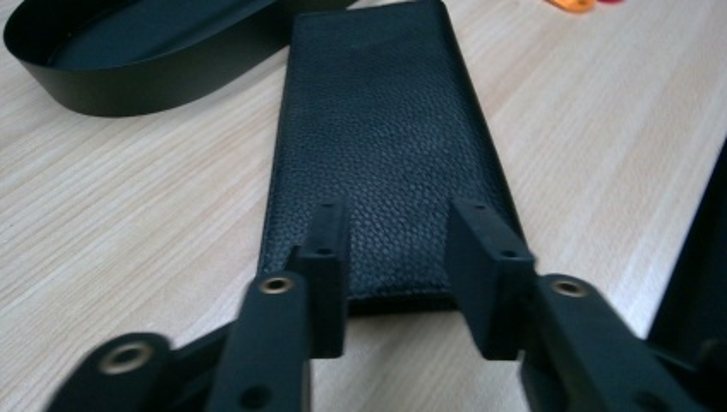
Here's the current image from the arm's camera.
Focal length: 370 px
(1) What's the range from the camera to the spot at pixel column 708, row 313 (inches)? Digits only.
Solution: 5
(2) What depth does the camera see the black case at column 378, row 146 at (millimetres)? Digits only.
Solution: 163
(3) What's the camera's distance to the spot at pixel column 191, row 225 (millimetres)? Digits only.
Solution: 163
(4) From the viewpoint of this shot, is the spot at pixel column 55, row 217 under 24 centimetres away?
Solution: Yes.
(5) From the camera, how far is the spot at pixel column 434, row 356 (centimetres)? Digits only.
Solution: 12
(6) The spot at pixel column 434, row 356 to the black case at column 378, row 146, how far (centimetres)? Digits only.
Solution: 9
